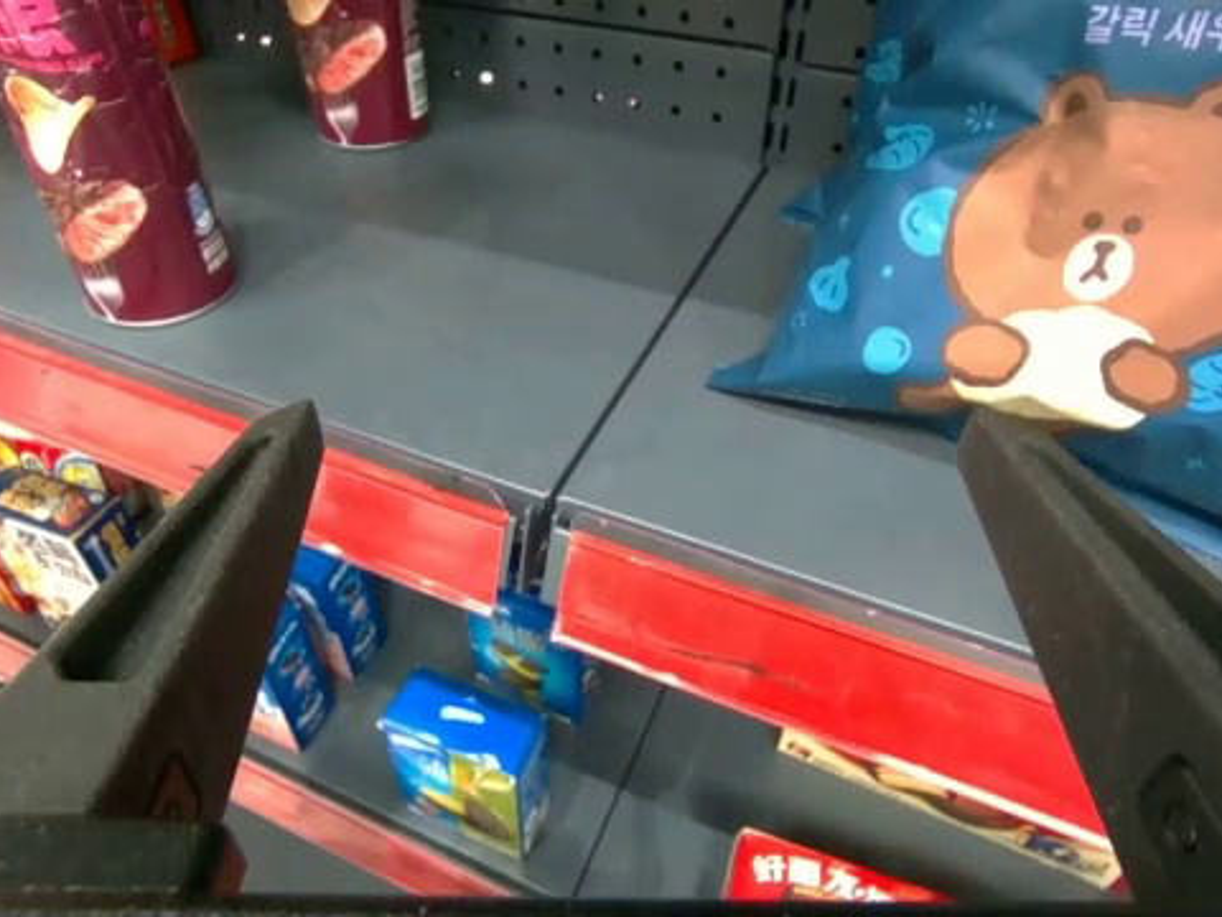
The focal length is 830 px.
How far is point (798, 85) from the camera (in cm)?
43.6
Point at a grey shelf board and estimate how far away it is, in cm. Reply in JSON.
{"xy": [813, 495], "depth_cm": 28.6}
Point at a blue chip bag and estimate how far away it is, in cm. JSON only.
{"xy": [1090, 215], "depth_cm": 23.2}
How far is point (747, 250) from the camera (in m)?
0.397
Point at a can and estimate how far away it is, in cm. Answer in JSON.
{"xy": [67, 52], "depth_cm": 27.9}
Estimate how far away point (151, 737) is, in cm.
7.3
